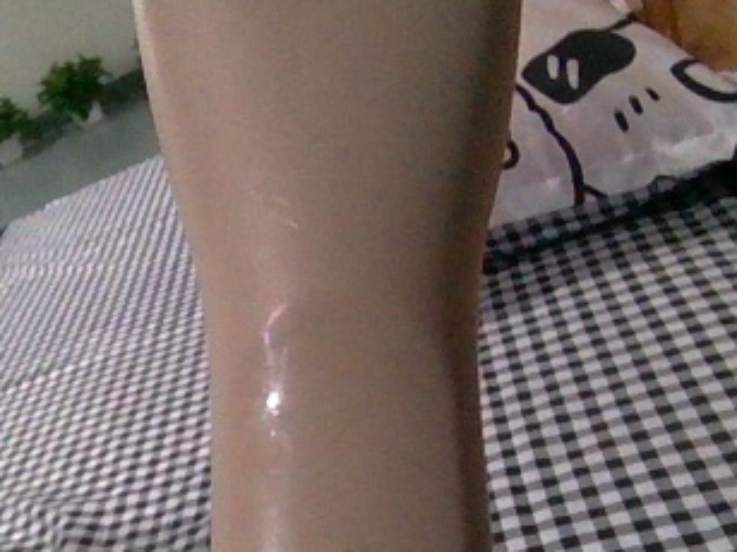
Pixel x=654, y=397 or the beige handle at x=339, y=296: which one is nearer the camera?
the beige handle at x=339, y=296

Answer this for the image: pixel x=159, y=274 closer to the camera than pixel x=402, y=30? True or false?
false

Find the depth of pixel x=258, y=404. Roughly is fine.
3 inches

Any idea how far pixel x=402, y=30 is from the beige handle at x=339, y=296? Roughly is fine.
1 inch

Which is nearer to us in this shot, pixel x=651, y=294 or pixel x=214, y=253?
pixel x=214, y=253

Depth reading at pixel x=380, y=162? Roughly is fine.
3 inches

